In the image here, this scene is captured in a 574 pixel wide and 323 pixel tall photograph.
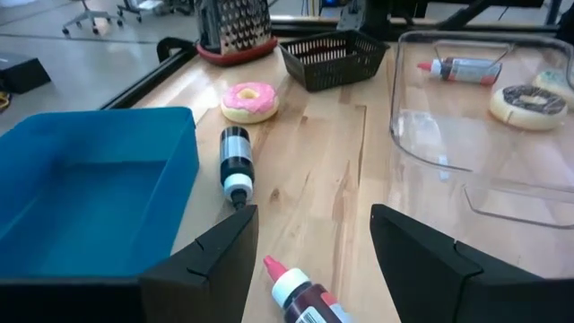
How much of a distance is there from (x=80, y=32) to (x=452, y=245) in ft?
15.67

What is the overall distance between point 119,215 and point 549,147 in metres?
0.49

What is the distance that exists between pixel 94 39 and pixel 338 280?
14.162ft

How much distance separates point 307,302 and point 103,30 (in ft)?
15.04

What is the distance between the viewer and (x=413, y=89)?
0.46 m

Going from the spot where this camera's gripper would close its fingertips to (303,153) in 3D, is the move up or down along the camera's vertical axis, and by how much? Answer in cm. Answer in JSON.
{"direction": "up", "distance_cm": 3.1}

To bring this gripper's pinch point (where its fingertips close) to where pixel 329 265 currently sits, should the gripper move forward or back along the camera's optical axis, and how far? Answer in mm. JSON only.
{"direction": "forward", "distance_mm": 132}

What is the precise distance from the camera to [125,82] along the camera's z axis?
8.386ft

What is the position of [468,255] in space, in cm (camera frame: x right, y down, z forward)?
(4.2, 2.1, 6.7)

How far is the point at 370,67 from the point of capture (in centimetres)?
47.5

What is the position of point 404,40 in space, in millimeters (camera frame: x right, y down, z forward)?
(240, -258, 604)

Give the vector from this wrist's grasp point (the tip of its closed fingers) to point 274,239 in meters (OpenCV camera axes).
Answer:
(-0.023, 0.049, 0.154)

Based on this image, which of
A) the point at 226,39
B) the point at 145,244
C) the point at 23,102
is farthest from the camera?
the point at 23,102

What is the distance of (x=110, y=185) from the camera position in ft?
1.07

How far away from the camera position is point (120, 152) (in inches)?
13.66

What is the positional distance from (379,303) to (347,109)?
0.28 metres

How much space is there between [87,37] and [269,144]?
427.3 centimetres

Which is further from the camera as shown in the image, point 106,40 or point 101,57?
point 106,40

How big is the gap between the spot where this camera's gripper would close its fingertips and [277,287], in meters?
0.12

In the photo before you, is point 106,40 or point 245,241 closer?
point 245,241

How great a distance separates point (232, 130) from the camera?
1.100 ft

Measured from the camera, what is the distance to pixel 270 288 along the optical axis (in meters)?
0.23

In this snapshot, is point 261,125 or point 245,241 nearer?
point 245,241

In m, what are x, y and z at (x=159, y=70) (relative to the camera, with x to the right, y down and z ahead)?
(-0.237, -0.170, 0.525)

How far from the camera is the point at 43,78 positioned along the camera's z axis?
8.639ft

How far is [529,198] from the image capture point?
283mm

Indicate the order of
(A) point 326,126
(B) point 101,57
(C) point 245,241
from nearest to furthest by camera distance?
(C) point 245,241 < (A) point 326,126 < (B) point 101,57
